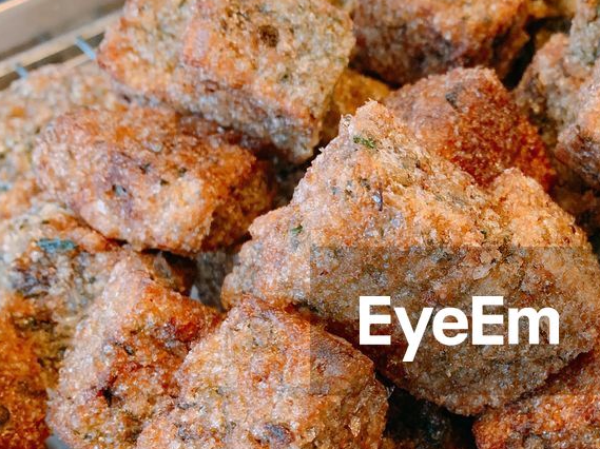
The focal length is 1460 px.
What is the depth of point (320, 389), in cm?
25.8
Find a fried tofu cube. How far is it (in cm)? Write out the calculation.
Pixel: (426, 260)
Edges: (279, 209), (598, 330)
Size in the image = √((598 − 279)² + (330 − 209)²) = 341 px
Actual size ≈ 6.2 cm
Distance = focal length × actual size / size in the image = 1460 × 6.2 / 341 = 26.5 cm
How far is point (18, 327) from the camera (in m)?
0.30
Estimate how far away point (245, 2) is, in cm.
29.9
